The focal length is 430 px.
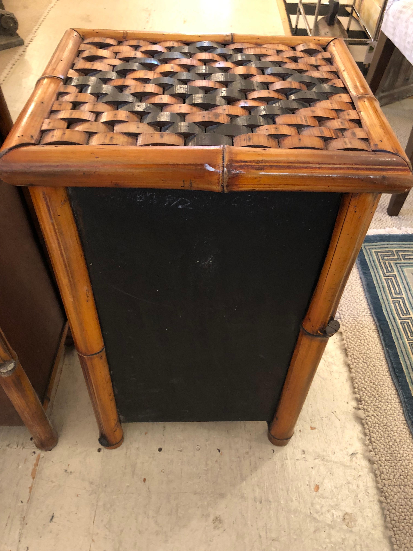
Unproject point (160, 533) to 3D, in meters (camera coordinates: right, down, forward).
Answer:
(-0.10, 0.57, 0.95)

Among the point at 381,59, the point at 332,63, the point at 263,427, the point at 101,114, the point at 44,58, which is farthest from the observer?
the point at 44,58

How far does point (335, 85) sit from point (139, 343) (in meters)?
0.61

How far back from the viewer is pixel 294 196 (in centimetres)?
63

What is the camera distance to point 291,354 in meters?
0.89

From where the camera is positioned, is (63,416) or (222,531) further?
(63,416)

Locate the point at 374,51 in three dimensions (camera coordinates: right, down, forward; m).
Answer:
(0.75, -1.00, 1.95)

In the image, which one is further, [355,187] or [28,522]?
[28,522]

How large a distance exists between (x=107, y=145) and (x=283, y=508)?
871mm

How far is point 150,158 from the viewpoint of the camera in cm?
57

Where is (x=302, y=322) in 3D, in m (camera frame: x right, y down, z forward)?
(0.18, 0.09, 0.82)

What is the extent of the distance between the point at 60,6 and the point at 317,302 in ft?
9.83

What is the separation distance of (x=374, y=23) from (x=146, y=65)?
6.43 feet

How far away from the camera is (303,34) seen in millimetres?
2568

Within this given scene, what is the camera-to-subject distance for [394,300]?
4.67 feet

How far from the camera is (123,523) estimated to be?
96 centimetres

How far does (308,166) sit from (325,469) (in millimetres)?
800

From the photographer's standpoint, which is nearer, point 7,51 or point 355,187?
point 355,187

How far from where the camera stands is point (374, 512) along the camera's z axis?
99 centimetres

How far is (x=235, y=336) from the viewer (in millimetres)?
848

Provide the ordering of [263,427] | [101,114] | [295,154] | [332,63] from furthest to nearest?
[263,427]
[332,63]
[101,114]
[295,154]

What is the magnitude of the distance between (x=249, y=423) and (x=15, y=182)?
847 millimetres

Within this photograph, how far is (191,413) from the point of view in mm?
1029
